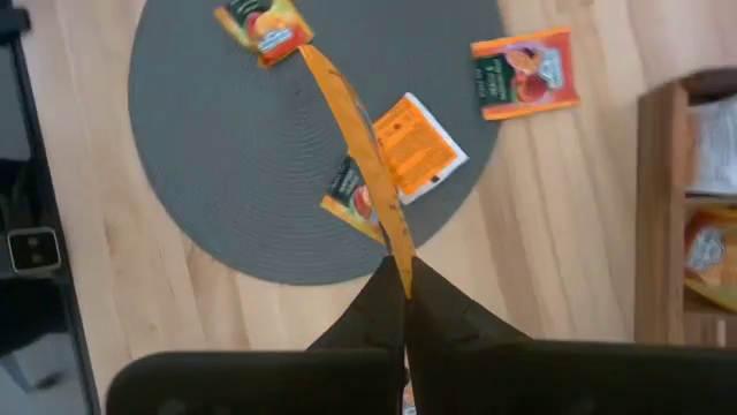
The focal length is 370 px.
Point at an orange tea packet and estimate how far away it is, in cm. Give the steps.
Position in the image: (525, 85)
Opposite edges: (477, 82), (571, 67)
Size in pixels = sqrt((571 - 477)^2 + (82 - 67)^2) = 95 px
Actual size ≈ 7.5 cm
Depth = focal length * actual size / size in pixels = 370 * 7.5 / 95 = 29.2 cm
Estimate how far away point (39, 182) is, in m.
0.415
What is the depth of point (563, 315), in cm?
30.9
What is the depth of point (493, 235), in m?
0.318
